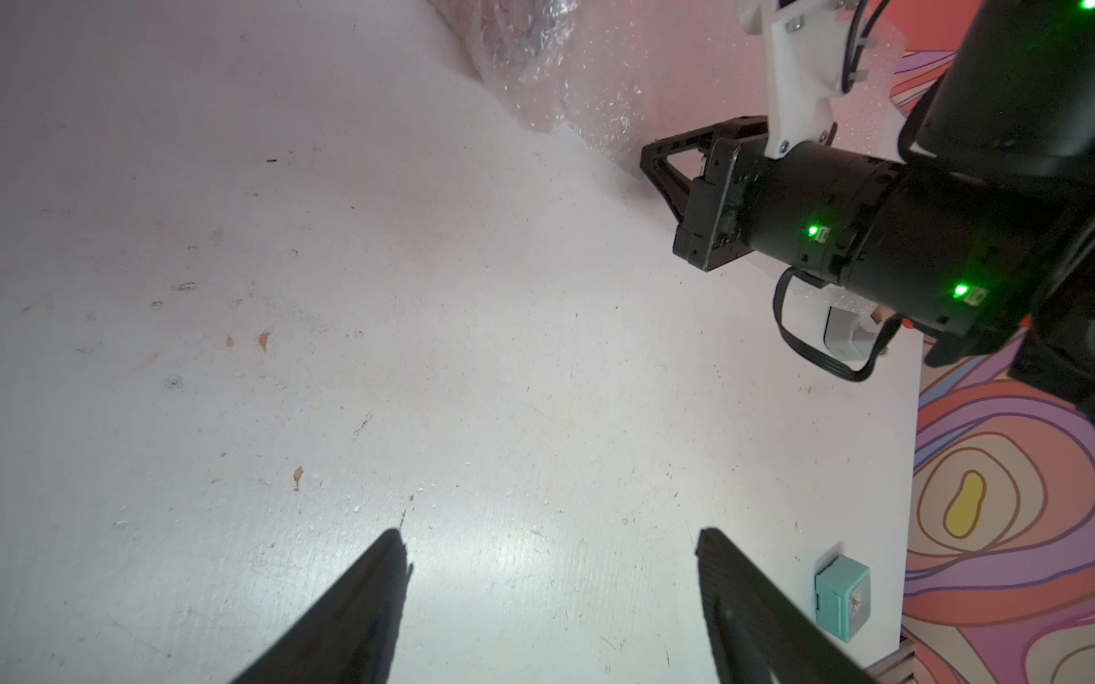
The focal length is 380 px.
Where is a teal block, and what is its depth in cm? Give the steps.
Location: (842, 585)
Endpoints: (816, 598), (870, 598)
Apparent span = 870 - 816 = 54 px
Physical span ≈ 6.0 cm
Depth = focal length · physical span / apparent span = 380 · 6.0 / 54 = 42.2 cm
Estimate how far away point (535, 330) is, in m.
0.246
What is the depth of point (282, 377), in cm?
18.0
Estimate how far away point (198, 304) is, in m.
0.164
